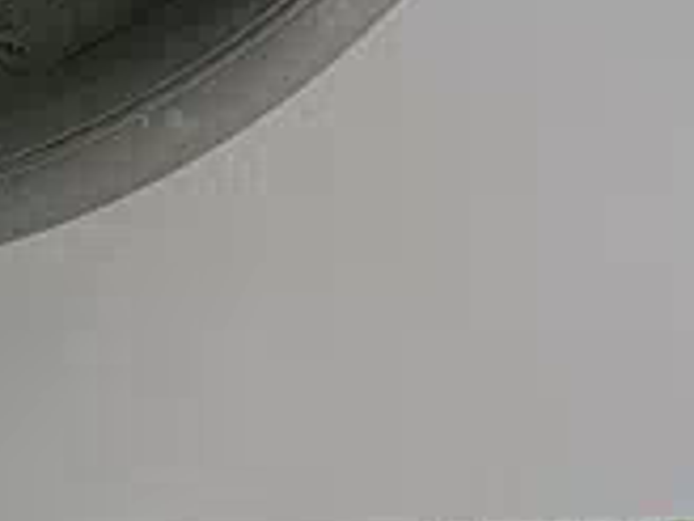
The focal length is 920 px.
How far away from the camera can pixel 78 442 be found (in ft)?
1.22

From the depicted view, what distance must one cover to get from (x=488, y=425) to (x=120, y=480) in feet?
0.51

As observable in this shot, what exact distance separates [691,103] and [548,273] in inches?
3.71

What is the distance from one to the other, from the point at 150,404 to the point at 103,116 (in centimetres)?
28.5

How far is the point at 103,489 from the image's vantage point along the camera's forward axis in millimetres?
373

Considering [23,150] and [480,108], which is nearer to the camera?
[23,150]

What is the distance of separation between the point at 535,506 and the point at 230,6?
1.064ft

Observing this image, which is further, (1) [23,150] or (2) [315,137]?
(2) [315,137]

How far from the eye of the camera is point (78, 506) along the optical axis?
0.37 metres

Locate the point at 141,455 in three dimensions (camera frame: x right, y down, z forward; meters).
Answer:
(-0.086, 0.081, 0.376)

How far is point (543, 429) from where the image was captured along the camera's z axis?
1.292 ft

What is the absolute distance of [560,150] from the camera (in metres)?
0.40

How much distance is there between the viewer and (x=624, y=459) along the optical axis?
15.63 inches

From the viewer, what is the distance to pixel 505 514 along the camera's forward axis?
39.1cm

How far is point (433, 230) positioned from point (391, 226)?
18 mm

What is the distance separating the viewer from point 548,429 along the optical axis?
0.39 m

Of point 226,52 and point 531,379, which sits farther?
point 531,379

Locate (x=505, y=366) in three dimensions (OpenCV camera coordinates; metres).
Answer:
(0.064, 0.044, 0.393)

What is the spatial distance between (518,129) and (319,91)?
8.5 cm

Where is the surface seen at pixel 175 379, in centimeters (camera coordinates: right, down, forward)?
(-7.3, 5.0, 37.8)

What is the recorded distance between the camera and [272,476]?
0.38 meters
